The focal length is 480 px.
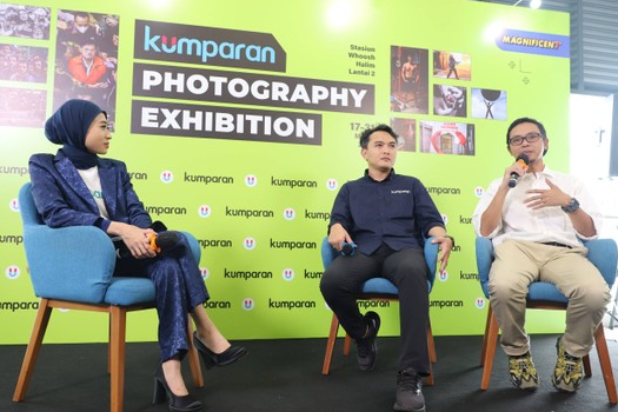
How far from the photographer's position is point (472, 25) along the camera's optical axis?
3.71m

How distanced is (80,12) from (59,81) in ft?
1.55

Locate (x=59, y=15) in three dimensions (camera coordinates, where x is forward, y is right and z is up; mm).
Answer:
(2998, -1576, 1199)

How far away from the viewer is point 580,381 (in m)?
2.16

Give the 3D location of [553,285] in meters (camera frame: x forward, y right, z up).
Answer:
(2.19, 1.10, -0.36)

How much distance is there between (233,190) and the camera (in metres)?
3.15

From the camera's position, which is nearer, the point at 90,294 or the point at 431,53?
the point at 90,294

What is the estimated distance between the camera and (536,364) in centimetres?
266

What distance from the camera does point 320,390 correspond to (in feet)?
6.79

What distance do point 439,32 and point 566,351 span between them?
246 centimetres

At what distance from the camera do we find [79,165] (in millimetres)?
2051

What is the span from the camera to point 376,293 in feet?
7.48

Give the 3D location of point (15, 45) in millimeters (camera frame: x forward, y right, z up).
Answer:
(2922, -1813, 993)

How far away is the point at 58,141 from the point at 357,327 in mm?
1646

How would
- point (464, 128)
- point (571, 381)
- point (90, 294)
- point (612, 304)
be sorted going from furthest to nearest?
point (612, 304)
point (464, 128)
point (571, 381)
point (90, 294)

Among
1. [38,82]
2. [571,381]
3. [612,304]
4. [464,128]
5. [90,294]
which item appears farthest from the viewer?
[612,304]

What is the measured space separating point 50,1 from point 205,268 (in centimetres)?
195

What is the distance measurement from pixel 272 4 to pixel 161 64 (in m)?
0.88

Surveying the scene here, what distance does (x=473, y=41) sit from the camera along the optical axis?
3.70 meters

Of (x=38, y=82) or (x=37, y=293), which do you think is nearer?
(x=37, y=293)

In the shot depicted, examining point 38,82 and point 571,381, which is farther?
point 38,82

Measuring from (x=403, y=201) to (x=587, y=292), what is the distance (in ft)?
3.03

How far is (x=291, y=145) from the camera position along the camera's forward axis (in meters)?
3.29
